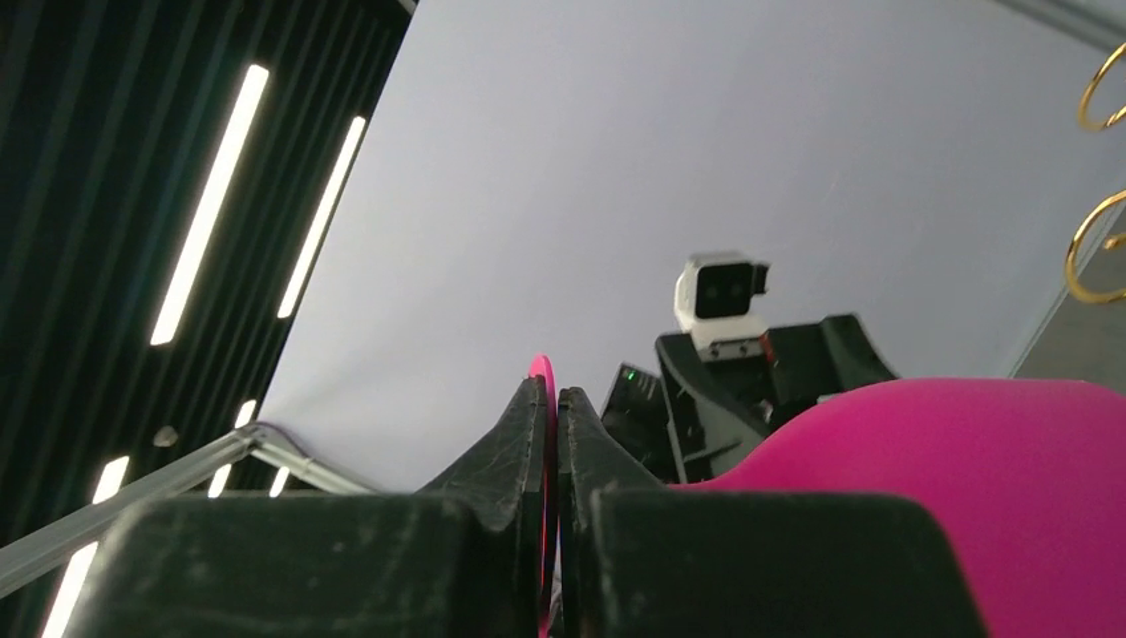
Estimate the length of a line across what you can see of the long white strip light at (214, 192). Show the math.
True size ~ 109.7 cm
Edge pixels: (159, 344), (260, 67)
Size in pixels = sqrt((260 - 159)**2 + (344 - 67)**2) = 295 px
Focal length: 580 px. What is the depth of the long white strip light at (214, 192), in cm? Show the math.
Distance from the camera = focal length * true size / size in pixels = 580 * 109.7 / 295 = 215.7 cm
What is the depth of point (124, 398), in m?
2.126
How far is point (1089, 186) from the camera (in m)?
0.768
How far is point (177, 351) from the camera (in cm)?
229.6
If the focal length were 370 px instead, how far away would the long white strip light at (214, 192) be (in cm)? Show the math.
Distance from the camera = focal length * true size / size in pixels = 370 * 109.7 / 295 = 137.6 cm
